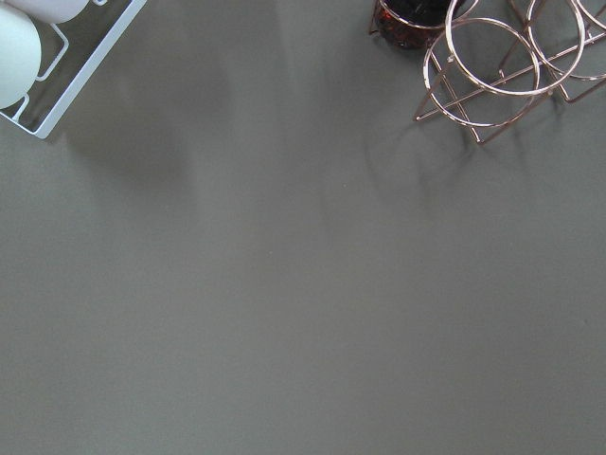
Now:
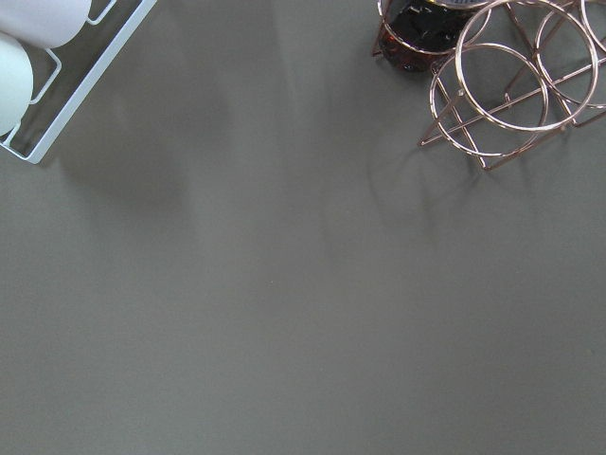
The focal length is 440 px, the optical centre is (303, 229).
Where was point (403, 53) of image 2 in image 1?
[399, 30]
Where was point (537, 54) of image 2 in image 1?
[528, 27]
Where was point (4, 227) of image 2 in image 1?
[12, 199]
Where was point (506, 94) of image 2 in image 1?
[500, 70]
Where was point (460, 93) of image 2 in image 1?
[450, 59]
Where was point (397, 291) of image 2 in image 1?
[392, 262]
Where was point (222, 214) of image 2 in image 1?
[223, 187]
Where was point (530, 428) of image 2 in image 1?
[523, 396]
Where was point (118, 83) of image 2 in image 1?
[123, 61]
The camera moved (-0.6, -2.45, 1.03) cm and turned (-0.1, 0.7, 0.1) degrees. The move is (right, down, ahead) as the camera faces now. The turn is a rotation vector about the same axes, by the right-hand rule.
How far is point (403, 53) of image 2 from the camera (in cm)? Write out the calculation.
Match in image 1: (399, 30)
Lens distortion: small
Corrected for the turn = (399, 30) rotated by (0.1, -0.7, -0.1) degrees = (393, 29)
Disparity in y = 29 − 53 = -24 px
Pixels from centre = 29 − 229 = -200 px
Depth = (focal length × move down − pixels from centre × move ahead) ÷ disparity = (440 × (-2.45) − (-200) × 1.03) ÷ (-24) = (-1078 − (-206)) ÷ (-24) = -872 ÷ (-24) = 36.3 cm
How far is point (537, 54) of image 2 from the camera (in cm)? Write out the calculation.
Match in image 1: (528, 27)
Lens distortion: small
Corrected for the turn = (528, 27) rotated by (0.1, -0.7, -0.1) degrees = (521, 27)
Disparity in y = 27 − 54 = -27 px
Pixels from centre = 27 − 229 = -202 px
Depth = (focal length × move down − pixels from centre × move ahead) ÷ disparity = (440 × (-2.45) − (-202) × 1.03) ÷ (-27) = (-1078 − (-208.06)) ÷ (-27) = -869.94 ÷ (-27) = 32.2 cm
